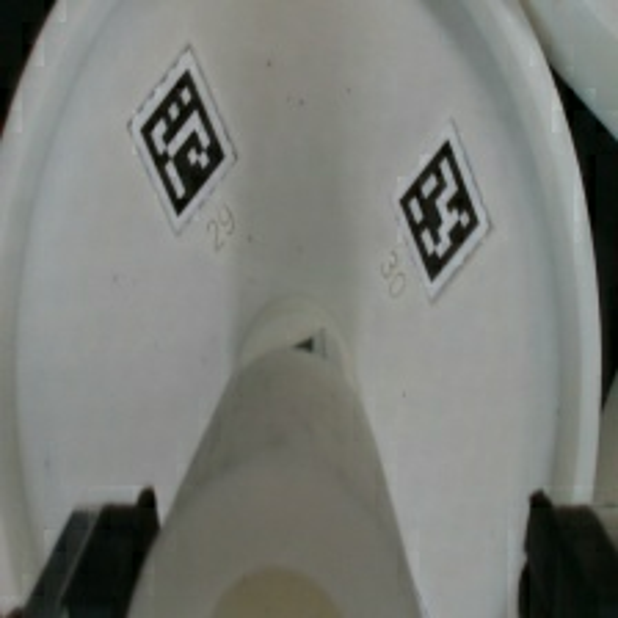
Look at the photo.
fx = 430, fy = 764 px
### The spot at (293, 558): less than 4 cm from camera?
no

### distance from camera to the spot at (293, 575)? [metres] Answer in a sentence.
In this image, the depth of the spot at (293, 575) is roughly 0.055 m.

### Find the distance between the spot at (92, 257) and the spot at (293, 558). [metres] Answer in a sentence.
Going straight from the spot at (92, 257) to the spot at (293, 558) covers 0.115 m.

